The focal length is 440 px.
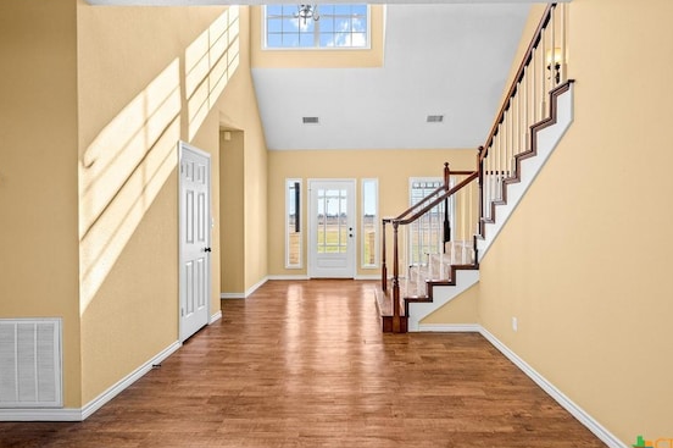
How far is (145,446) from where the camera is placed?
8.51ft

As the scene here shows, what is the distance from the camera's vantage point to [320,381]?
3486 millimetres

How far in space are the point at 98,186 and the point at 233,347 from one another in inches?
83.0

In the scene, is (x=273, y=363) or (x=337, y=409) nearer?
(x=337, y=409)

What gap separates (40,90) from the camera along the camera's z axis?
286cm

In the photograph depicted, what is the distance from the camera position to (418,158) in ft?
28.9

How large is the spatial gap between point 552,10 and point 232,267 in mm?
5474

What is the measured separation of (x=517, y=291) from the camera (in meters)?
3.75

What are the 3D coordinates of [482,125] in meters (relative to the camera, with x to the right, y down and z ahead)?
(2.69, -1.83, 7.97)

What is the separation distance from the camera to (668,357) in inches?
79.4

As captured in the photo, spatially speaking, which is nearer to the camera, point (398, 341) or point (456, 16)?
point (398, 341)

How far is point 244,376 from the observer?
3621mm

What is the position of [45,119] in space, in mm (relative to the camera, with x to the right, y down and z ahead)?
(-1888, -684, 2871)

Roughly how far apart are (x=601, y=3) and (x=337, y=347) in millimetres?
3471

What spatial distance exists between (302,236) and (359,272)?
137 centimetres

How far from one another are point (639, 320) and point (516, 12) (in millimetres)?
5295

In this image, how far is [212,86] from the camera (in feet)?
17.8

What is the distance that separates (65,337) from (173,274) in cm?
147

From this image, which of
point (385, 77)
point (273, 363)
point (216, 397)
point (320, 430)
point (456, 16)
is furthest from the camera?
point (385, 77)

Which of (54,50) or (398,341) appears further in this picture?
(398,341)

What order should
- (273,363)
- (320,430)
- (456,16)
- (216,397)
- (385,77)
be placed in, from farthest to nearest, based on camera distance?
(385,77) > (456,16) > (273,363) > (216,397) > (320,430)

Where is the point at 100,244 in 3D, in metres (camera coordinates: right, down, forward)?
(-1.65, 0.14, 3.11)

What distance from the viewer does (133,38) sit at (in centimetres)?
351
